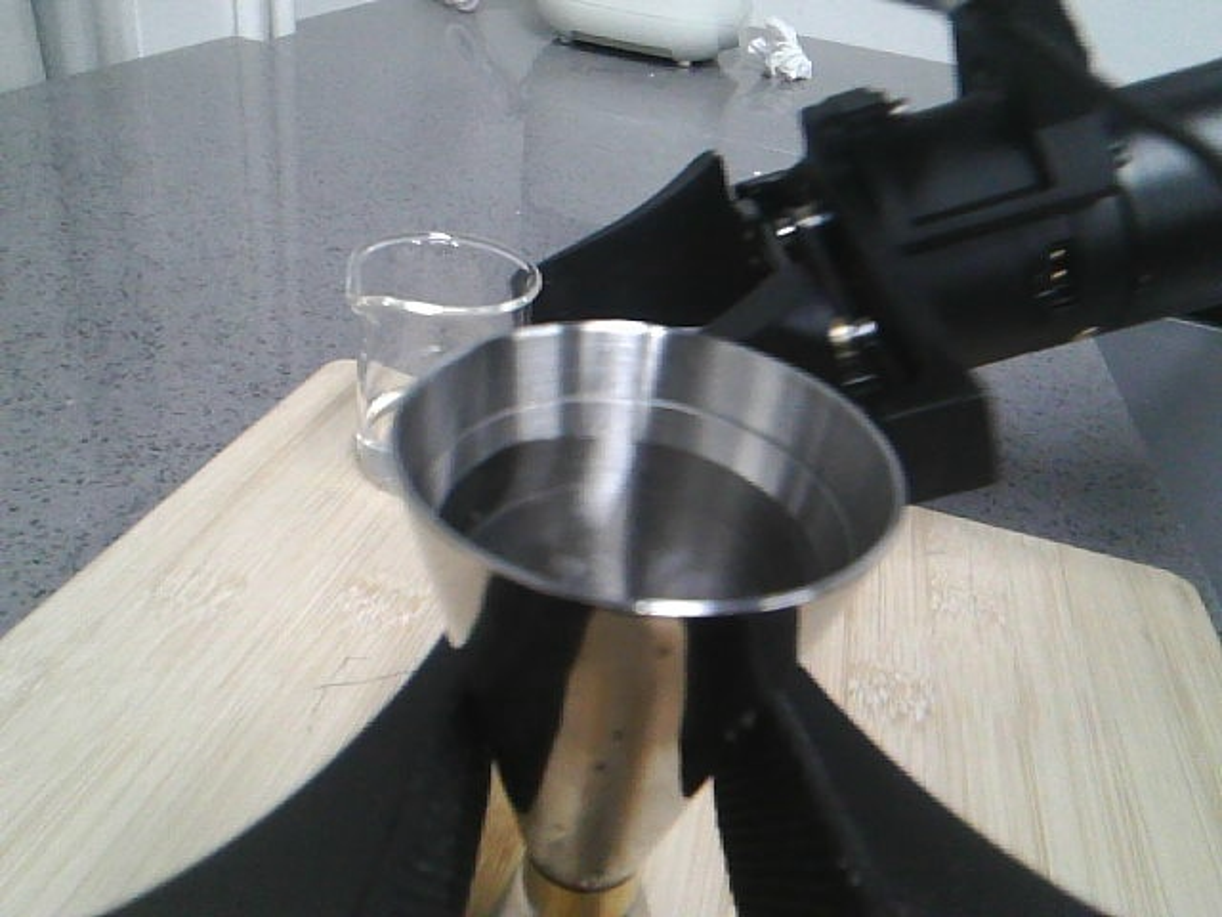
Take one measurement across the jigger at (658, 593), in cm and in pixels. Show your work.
Physical size ≈ 4.0 cm
Edge pixels: (463, 655), (897, 519)
Size in pixels = sqrt((897 - 463)^2 + (655 - 519)^2) = 455 px
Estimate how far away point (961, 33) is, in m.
0.217
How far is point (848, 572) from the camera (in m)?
0.075
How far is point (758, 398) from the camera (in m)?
0.105
